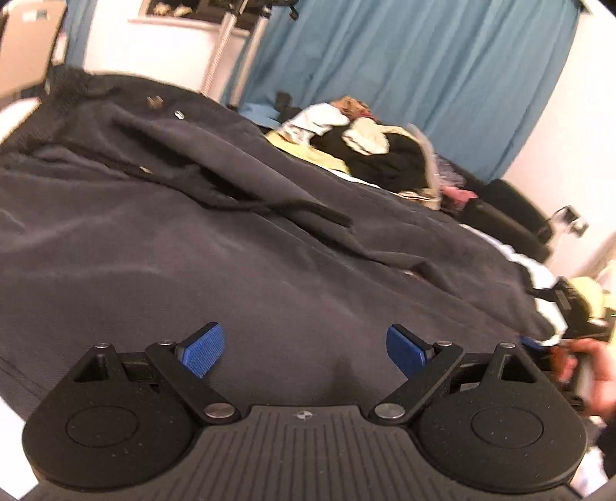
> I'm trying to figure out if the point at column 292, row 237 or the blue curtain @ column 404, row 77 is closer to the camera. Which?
The point at column 292, row 237
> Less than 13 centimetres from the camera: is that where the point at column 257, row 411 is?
Yes
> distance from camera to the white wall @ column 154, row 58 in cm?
112.2 centimetres
